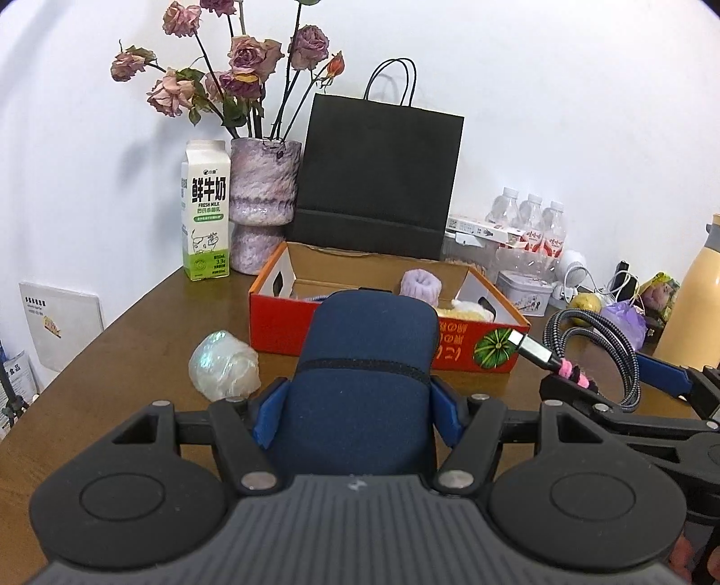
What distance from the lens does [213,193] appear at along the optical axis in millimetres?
486

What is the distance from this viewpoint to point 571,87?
52.8 centimetres

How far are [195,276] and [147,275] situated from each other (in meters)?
0.291

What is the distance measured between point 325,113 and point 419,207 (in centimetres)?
22.0

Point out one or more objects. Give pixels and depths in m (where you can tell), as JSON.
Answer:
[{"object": "milk carton", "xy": [206, 211], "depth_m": 0.490}, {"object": "pear", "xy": [585, 303]}, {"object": "black paper bag", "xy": [378, 179], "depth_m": 0.523}, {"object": "brown table", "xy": [134, 341], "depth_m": 0.339}, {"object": "navy blue case", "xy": [364, 386], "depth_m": 0.129}, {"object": "small tin", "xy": [524, 293], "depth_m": 0.569}]

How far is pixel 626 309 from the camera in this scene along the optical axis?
18.75 inches

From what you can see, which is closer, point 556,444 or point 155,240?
point 556,444

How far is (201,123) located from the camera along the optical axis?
1.866ft

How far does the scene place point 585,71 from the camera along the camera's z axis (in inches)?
19.96

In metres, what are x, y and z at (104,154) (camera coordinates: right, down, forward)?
(-0.602, -0.345, 0.571)

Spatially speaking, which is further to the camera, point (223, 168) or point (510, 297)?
point (510, 297)

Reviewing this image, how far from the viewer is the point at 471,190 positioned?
0.636m

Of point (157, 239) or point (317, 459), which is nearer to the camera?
point (317, 459)

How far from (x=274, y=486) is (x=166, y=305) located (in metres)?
0.458

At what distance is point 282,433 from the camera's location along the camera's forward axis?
11.8 cm

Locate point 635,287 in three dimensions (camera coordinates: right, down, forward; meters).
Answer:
(0.726, -0.033, 0.658)

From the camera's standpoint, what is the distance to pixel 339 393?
0.127 meters

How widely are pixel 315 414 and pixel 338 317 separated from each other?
56 millimetres
